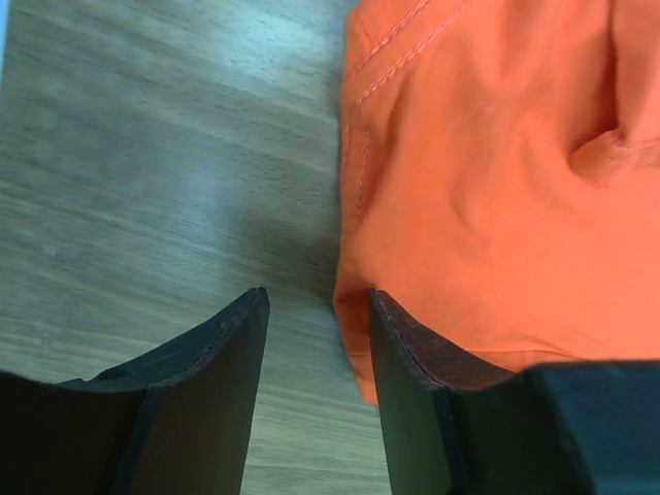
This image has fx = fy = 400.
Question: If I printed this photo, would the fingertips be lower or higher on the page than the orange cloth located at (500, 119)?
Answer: lower

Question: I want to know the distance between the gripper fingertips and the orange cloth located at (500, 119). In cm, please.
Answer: 9.0

